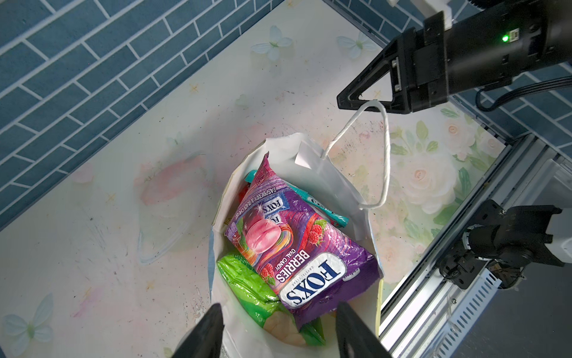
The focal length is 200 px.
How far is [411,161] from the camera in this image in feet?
1.62

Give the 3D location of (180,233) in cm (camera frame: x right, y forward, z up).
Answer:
(-22.5, 46.2, -8.1)

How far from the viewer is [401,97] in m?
0.20

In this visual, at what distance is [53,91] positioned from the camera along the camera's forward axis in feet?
1.27

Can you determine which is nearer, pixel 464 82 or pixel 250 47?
pixel 464 82

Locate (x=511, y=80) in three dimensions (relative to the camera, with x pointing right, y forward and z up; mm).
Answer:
(200, 173, 93)

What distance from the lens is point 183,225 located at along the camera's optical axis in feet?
1.53

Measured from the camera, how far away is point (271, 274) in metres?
0.24

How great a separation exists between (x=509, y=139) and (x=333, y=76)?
1.667 ft

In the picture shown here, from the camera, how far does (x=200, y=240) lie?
1.504ft

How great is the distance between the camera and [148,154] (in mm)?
506

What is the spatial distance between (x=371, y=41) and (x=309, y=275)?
2.129ft

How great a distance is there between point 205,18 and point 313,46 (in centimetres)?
29.1

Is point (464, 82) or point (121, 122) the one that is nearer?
point (464, 82)

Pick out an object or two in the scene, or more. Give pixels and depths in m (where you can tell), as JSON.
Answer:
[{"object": "green chip bag", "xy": [247, 282], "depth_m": 0.256}, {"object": "cord handle", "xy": [386, 154]}, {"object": "teal pack", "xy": [322, 210]}]

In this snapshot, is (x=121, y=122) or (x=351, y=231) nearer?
(x=351, y=231)

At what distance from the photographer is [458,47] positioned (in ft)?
0.57

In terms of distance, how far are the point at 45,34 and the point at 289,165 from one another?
1.488ft
